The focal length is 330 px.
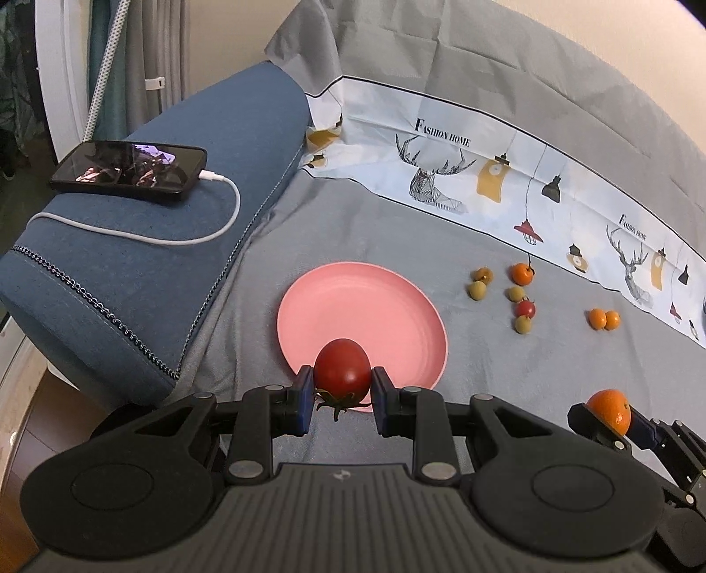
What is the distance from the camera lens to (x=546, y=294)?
0.511m

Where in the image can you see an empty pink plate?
(353,300)

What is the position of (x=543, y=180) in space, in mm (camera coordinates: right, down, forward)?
(467, -269, 638)

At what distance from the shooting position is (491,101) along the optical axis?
1.769 ft

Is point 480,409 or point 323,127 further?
point 323,127

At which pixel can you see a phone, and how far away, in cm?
(130, 169), 23.8 cm

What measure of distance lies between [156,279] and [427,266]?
0.380m

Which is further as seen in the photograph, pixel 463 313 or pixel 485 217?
pixel 485 217

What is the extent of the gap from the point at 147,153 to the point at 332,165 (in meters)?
0.401

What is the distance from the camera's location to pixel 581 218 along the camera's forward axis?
0.648 meters

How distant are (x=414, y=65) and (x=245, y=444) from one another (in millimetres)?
696

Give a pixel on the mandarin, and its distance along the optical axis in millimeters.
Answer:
(610,407), 144 millimeters

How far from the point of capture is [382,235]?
51.0 cm

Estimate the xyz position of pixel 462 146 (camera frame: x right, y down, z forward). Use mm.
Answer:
(243, -309, 603)

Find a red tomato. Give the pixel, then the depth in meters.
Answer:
(342, 369), 0.135 meters

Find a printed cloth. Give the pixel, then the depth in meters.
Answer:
(485, 176), 0.647 meters

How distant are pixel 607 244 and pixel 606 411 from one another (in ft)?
2.435

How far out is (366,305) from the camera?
407 millimetres

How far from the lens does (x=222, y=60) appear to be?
0.738 m

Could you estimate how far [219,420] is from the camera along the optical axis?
0.296ft

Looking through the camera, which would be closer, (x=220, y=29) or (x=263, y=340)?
(x=263, y=340)

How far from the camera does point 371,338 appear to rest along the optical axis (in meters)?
0.381
